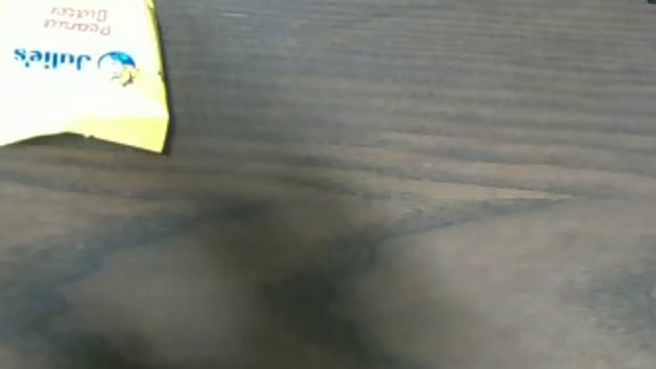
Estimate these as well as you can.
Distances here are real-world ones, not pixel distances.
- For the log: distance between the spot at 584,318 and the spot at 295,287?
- 97 millimetres.
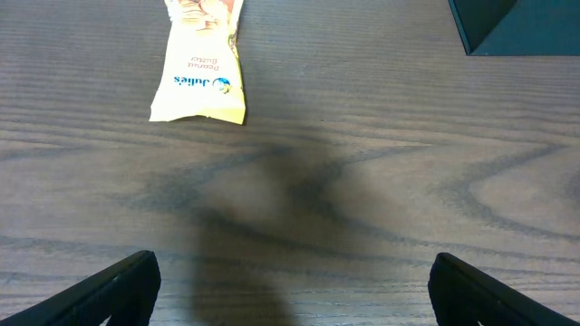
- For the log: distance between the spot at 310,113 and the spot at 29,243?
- 204 millimetres.
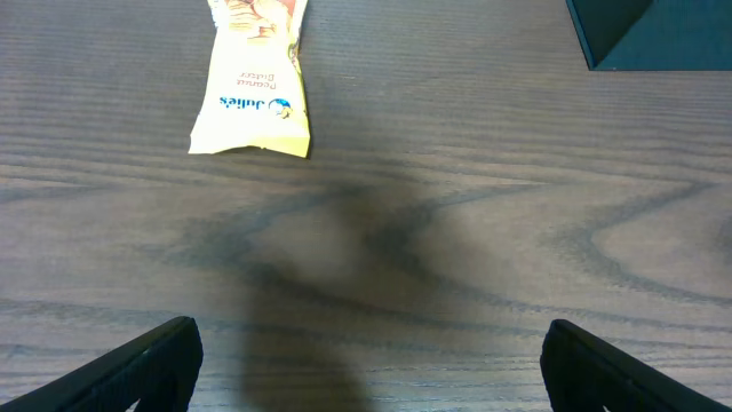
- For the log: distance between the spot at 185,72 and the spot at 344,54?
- 103 millimetres.
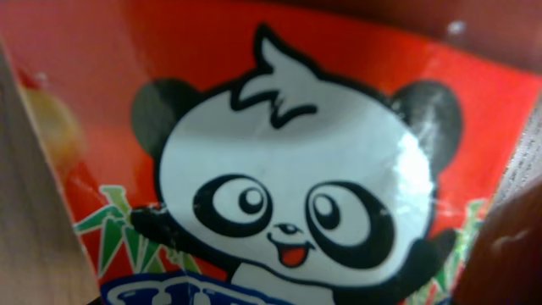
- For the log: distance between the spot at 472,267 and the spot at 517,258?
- 17 millimetres.
